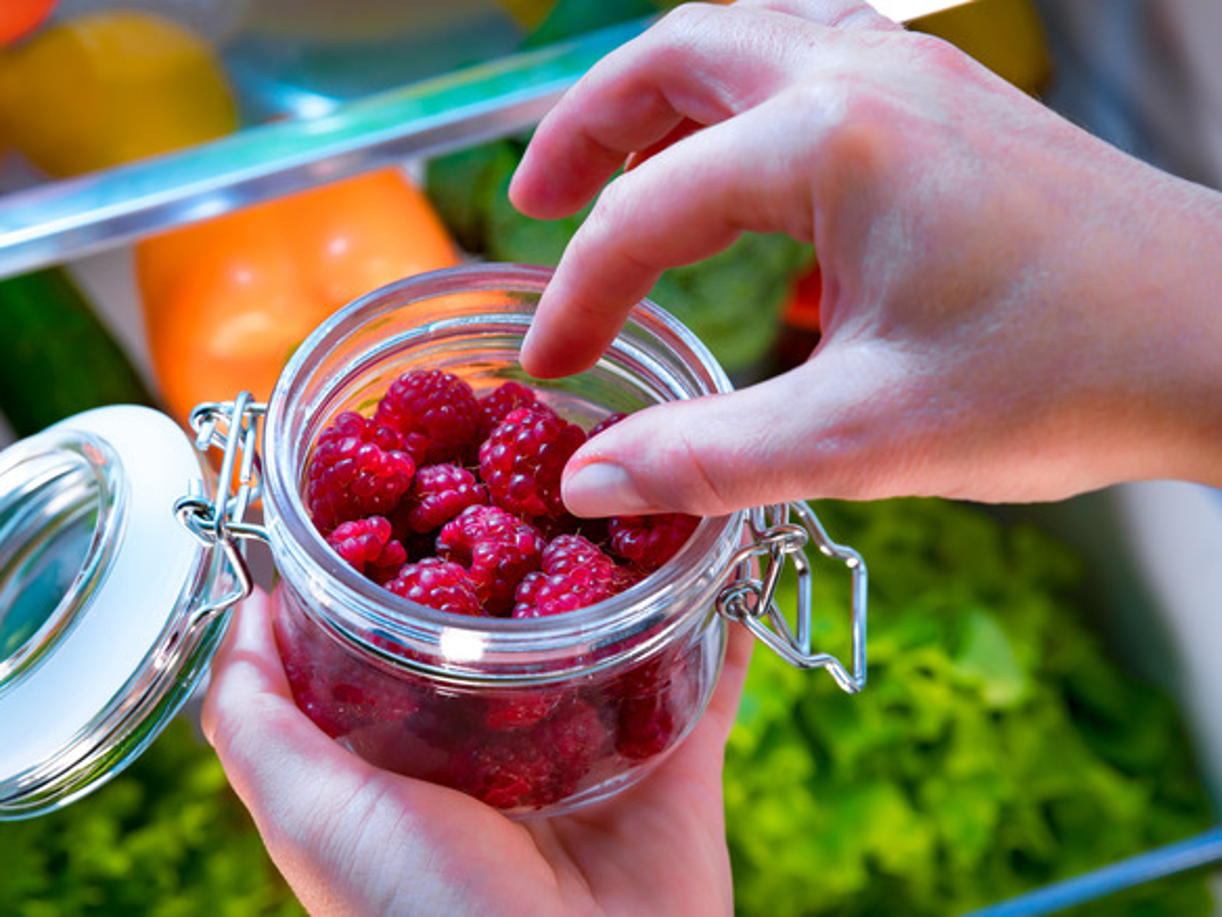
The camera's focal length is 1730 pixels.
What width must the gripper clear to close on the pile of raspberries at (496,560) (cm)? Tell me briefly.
Roughly 7.7cm.
